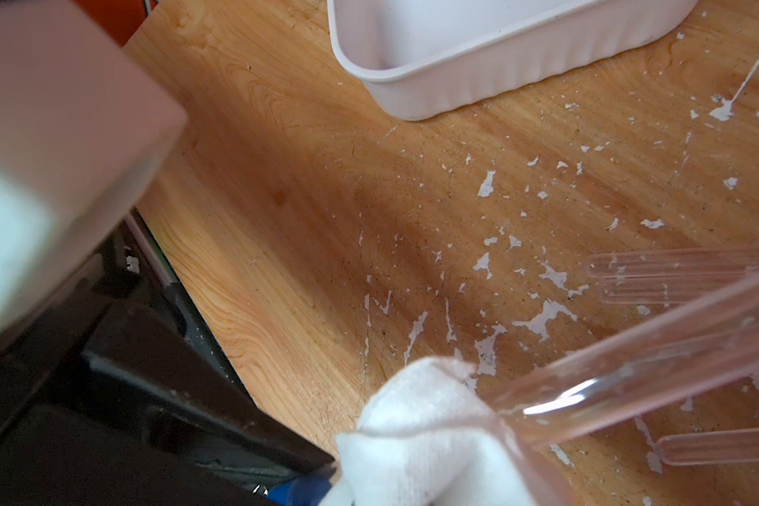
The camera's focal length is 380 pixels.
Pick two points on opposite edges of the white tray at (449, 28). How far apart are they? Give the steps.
True span ≈ 21.6 cm
Edges: (331, 37), (660, 37)
Apparent span = 660 − 331 = 329 px
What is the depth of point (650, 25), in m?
0.236
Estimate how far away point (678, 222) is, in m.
0.225
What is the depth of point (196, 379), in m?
0.111
